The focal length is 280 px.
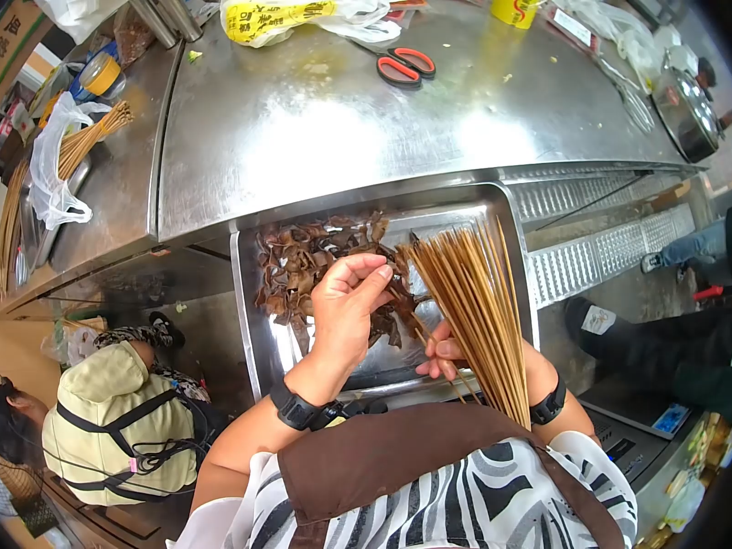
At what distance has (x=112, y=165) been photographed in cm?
29.2

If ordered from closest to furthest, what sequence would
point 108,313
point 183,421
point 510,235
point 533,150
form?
point 533,150 < point 510,235 < point 183,421 < point 108,313

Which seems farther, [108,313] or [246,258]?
[108,313]

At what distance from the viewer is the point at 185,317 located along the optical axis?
3.417ft

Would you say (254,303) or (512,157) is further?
(254,303)

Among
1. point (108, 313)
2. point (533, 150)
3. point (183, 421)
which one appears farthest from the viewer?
point (108, 313)

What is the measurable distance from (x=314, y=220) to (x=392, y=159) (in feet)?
0.45

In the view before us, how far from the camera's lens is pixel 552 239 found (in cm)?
110.3

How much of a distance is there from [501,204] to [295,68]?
0.35 metres

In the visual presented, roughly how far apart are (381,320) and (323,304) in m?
0.11

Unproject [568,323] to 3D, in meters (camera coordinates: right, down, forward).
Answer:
(0.953, 0.233, 1.054)

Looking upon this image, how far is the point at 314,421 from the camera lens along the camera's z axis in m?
0.27

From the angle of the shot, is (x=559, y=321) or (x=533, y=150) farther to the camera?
(x=559, y=321)

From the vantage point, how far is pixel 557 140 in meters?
0.29

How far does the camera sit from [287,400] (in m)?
0.25

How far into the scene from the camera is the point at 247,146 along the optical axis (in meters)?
0.30

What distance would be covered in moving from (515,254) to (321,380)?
0.969 ft

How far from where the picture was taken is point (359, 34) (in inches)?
11.90

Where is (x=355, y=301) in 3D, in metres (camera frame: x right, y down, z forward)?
(-0.010, 0.025, 0.268)

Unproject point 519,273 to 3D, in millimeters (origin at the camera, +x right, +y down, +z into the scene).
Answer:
(211, 1, 346)

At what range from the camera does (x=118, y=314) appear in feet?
3.14

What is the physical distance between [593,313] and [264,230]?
4.049ft

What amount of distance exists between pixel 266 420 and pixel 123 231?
0.32 metres
